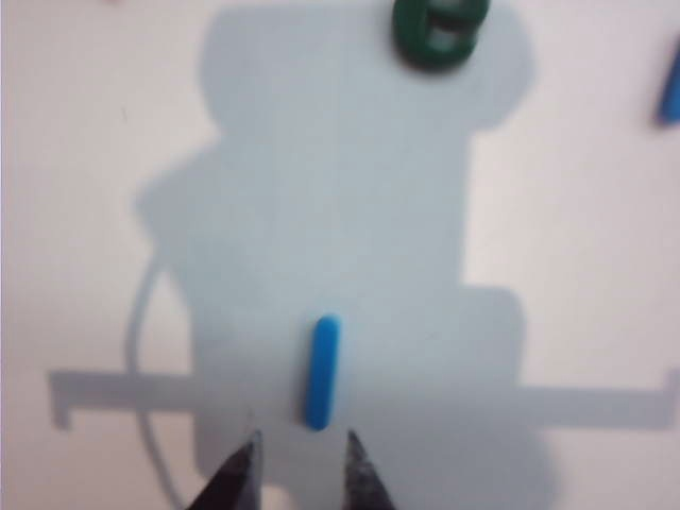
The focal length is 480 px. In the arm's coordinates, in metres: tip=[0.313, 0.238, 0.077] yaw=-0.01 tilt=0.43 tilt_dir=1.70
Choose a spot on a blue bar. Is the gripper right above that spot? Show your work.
Blue bar: at (326, 332)
Spot straight below the gripper: (324, 371)
Error right in the picture ≈ 0.000 m
Error up in the picture ≈ 0.011 m
Picture right, in the arm's axes = (cos(yaw), sin(yaw)) = (cos(-0.01), sin(-0.01)) = (1.000, -0.010)
Picture up, in the arm's axes = (-sin(yaw), cos(yaw)) = (0.010, 1.000)
Move = error right × picture right + error up × picture up = 0.000 × (1.000, -0.010) + 0.011 × (0.010, 1.000) = (0.000, 0.011) m
Target = tip + move = (0.313, 0.238) + (0.000, 0.011) = (0.313, 0.249) m
Length of the move = √(0.000² + 0.011²) = 0.011 m
Lined up (within 0.02 m)? 0.011 < 0.02, so yes
